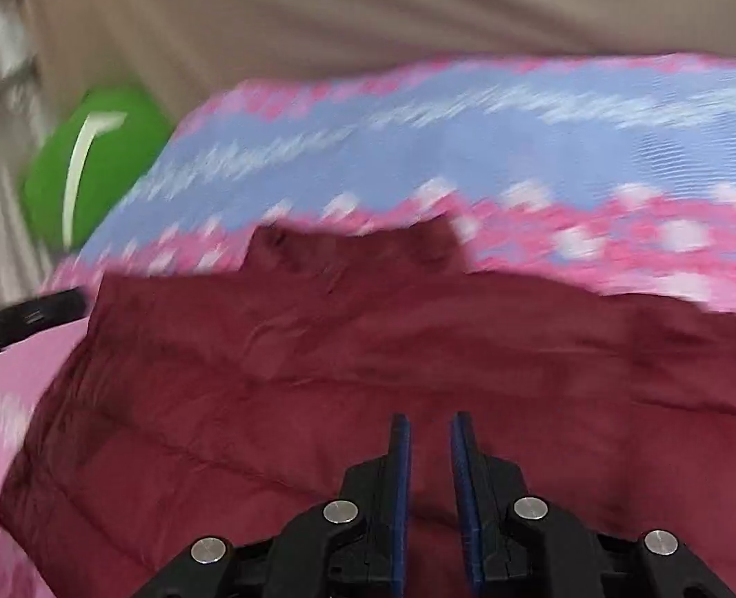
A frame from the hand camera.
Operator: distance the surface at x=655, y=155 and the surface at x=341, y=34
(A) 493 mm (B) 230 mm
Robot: A
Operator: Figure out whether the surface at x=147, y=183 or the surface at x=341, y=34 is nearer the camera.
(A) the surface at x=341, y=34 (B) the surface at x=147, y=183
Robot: A
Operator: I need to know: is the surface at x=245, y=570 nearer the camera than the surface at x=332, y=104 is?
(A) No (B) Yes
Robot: B
